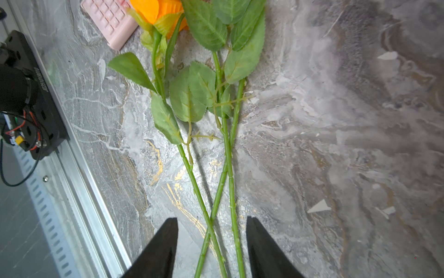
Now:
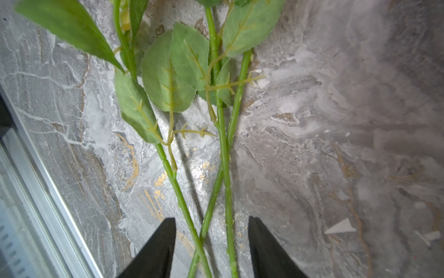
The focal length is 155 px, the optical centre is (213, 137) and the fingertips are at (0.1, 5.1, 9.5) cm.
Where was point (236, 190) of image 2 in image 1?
[238, 180]
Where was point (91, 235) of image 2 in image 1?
[123, 223]
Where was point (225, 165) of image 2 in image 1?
[229, 161]
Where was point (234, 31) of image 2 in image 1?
[232, 67]
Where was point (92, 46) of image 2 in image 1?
[143, 81]
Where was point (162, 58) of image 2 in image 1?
[183, 85]
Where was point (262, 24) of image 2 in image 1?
[249, 63]
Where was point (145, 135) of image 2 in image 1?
[171, 139]
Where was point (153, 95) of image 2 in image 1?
[177, 111]
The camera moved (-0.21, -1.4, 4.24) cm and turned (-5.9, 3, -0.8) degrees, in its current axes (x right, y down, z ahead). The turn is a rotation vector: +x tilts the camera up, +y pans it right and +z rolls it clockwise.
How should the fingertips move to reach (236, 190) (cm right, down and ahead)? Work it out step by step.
Match in image 1: (238, 180)
Lens distortion: small
With the camera's turn undone = (238, 180) rotated by (5.9, -3, 0.8) degrees = (229, 163)
Shift in y = 163 - 190 = -27 px
Pixels from centre = 163 - 137 = 26 px
Depth = (focal length * move down - pixels from centre * move ahead) / shift = (155 * (-1.4) - 26 * 4.24) / (-27) = (-217 - 110.24) / (-27) = -327.24 / (-27) = 12.1 cm
Right of the camera ~ 1.8 cm
Down from the camera ~ 3.9 cm
Offset = (right, down, depth) - fingertips = (1.8, 3.9, 12.1) - (0.1, 5.1, 9.5) = (1.7, -1.2, 2.6) cm
Is that point where the fingertips would close? no
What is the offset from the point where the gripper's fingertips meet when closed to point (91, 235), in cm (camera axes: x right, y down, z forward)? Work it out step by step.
Match in image 1: (123, 223)
Lens distortion: small
With the camera's turn undone = (123, 223) rotated by (5.9, -3, 0.8) degrees = (116, 204)
Shift in y = 204 - 235 = -31 px
Pixels from centre = 204 - 137 = 67 px
Depth = (focal length * move down - pixels from centre * move ahead) / shift = (155 * (-1.4) - 67 * 4.24) / (-31) = (-217 - 284.08) / (-31) = -501.08 / (-31) = 16.2 cm
Right of the camera ~ -12.7 cm
Down from the camera ~ 9.6 cm
Offset = (right, down, depth) - fingertips = (-12.7, 9.6, 16.2) - (0.1, 5.1, 9.5) = (-12.8, 4.5, 6.7) cm
Is that point where the fingertips would close? no
